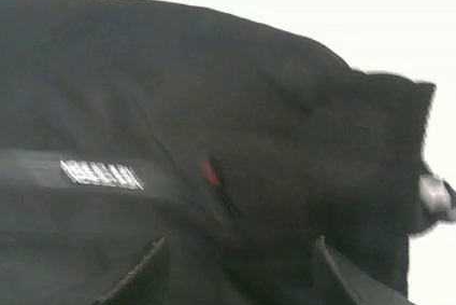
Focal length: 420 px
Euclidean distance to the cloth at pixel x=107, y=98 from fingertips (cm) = 10.3
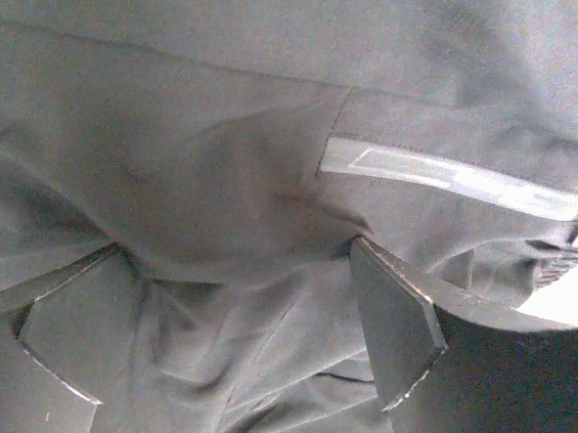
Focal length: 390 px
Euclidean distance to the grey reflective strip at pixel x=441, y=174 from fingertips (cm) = 7.9
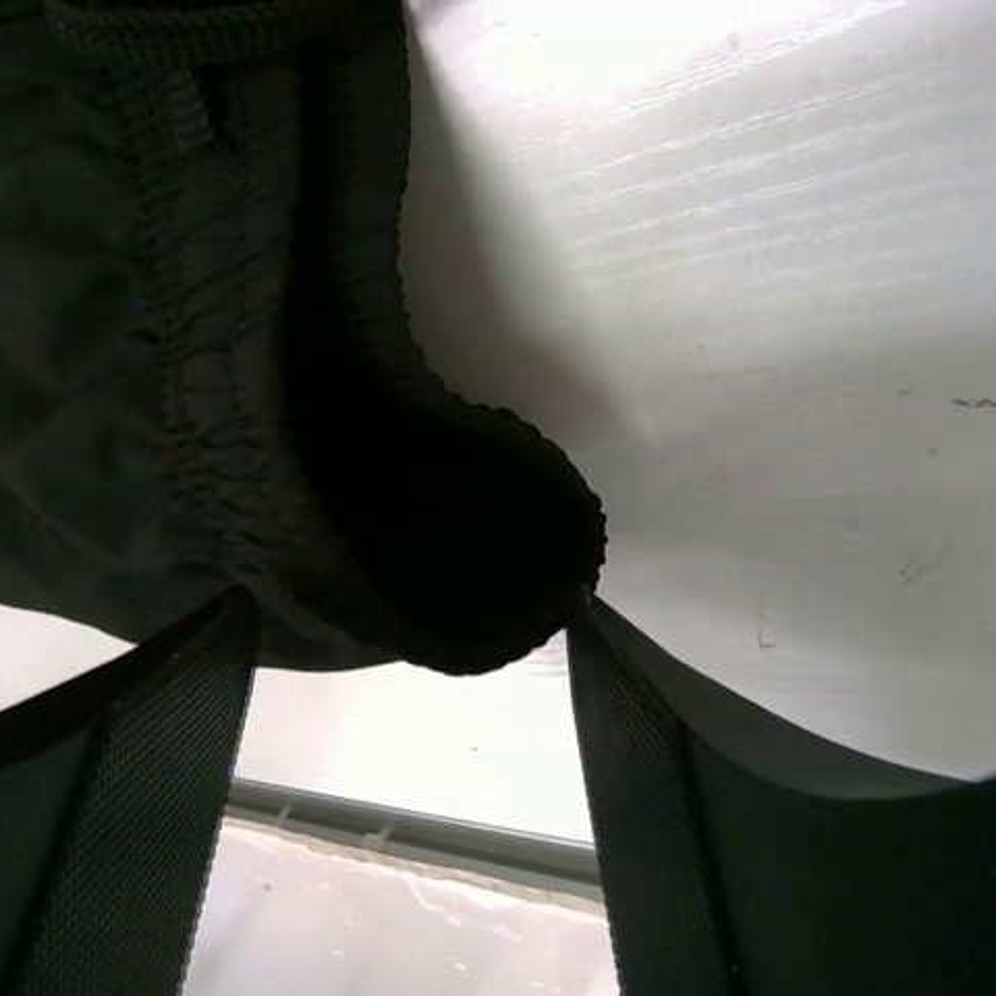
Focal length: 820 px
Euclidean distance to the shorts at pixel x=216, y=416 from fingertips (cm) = 4.8
